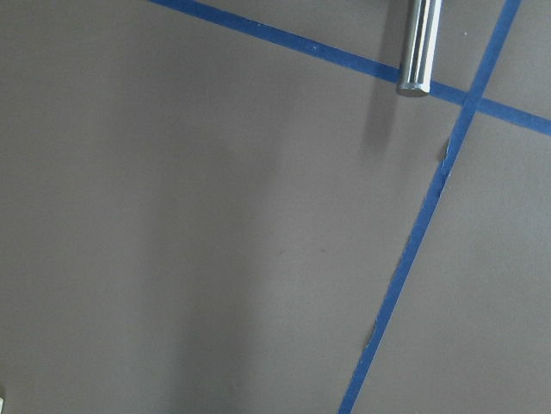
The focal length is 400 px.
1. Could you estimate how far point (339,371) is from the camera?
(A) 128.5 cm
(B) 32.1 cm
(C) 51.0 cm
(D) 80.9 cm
B
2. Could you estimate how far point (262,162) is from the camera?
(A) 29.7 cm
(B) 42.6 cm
A
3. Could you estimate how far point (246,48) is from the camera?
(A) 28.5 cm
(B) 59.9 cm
A
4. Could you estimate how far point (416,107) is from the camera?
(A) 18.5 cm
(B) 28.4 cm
B
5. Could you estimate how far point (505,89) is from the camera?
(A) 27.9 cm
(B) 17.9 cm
A
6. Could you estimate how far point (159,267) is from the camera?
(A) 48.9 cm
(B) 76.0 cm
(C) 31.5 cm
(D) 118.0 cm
C
